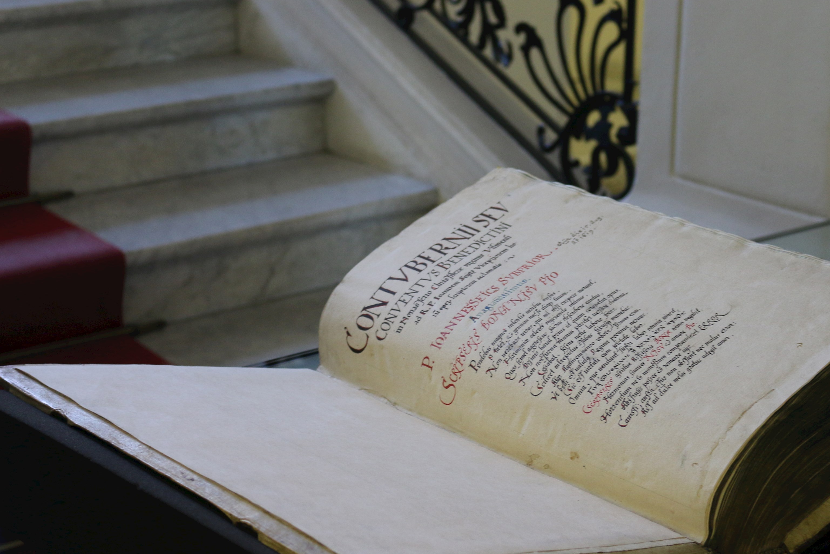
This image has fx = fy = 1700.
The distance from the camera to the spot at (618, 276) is 1.14 m.
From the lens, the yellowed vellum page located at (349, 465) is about 1.06 m away.
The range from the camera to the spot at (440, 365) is 1.14 m.
